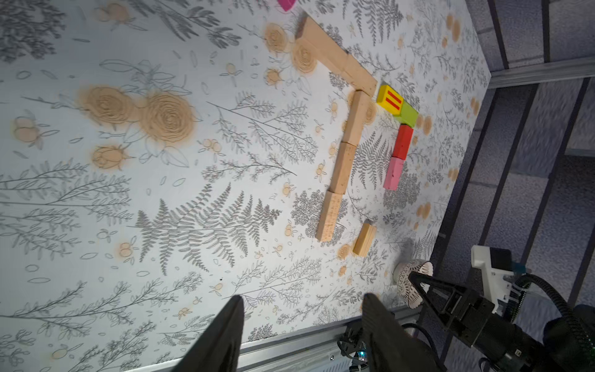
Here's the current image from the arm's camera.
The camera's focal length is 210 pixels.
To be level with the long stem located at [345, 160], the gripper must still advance 24.1 cm.
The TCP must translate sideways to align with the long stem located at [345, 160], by 6.9 cm right.
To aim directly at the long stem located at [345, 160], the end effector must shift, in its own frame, down.
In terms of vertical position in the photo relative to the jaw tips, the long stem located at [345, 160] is further up.
